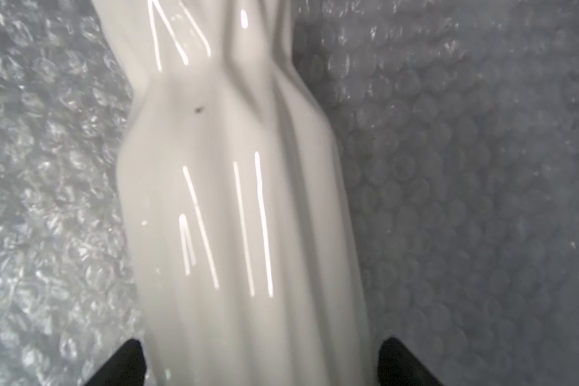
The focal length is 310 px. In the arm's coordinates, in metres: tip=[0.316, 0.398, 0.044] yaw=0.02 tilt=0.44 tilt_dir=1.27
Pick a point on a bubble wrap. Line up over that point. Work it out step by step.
Bubble wrap: pixel (488, 41)
Going straight down, the gripper lands at: (238, 311)
Error right in the image ≈ 0.101 m
Error up in the image ≈ 0.104 m
Image right, in the arm's axes = (cos(yaw), sin(yaw)) = (cos(0.02), sin(0.02)) = (1.000, 0.020)
Image up, in the arm's axes = (-sin(yaw), cos(yaw)) = (-0.020, 1.000)
Move = error right × image right + error up × image up = 0.101 × (1.000, 0.020) + 0.104 × (-0.020, 1.000) = (0.099, 0.106) m
Goal = tip + move = (0.316, 0.398) + (0.099, 0.106) = (0.415, 0.504) m
Length of the move = √(0.099² + 0.106²) = 0.145 m
Already lined up (within 0.02 m)? 0.145 ≥ 0.02, so no
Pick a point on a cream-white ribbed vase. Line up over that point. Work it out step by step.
Cream-white ribbed vase: pixel (229, 178)
Going straight down, the gripper lands at: (238, 311)
Error right in the image ≈ -0.009 m
Error up in the image ≈ 0.053 m
Image right, in the arm's axes = (cos(yaw), sin(yaw)) = (cos(0.02), sin(0.02)) = (1.000, 0.020)
Image up, in the arm's axes = (-sin(yaw), cos(yaw)) = (-0.020, 1.000)
Move = error right × image right + error up × image up = -0.009 × (1.000, 0.020) + 0.053 × (-0.020, 1.000) = (-0.010, 0.053) m
Goal = tip + move = (0.316, 0.398) + (-0.010, 0.053) = (0.306, 0.451) m
Length of the move = √((-0.010)² + 0.053²) = 0.054 m
Already lined up (within 0.02 m)? 0.054 ≥ 0.02, so no
